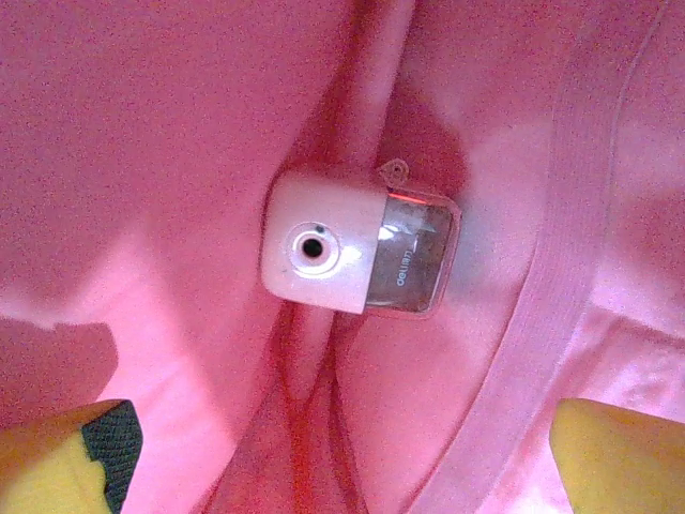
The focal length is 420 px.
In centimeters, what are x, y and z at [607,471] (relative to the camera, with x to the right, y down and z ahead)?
(4.8, 3.8, 7.5)

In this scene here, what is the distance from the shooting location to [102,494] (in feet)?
0.267

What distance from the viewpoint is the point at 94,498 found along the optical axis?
0.259ft

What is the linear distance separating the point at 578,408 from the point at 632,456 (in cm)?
1.5

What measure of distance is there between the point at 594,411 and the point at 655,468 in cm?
1.7

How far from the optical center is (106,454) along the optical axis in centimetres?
8.2

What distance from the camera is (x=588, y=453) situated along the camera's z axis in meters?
0.081

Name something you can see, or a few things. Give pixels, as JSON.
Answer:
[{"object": "small pink-and-white gadget", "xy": [359, 258]}]

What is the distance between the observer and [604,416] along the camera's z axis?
0.079m

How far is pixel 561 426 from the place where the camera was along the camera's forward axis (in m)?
0.091

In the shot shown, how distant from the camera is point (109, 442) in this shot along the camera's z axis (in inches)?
3.28

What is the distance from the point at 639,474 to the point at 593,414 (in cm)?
1.4

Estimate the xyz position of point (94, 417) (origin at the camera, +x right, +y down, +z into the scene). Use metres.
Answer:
(-0.048, 0.030, 0.080)

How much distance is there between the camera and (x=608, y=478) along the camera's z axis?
75 millimetres
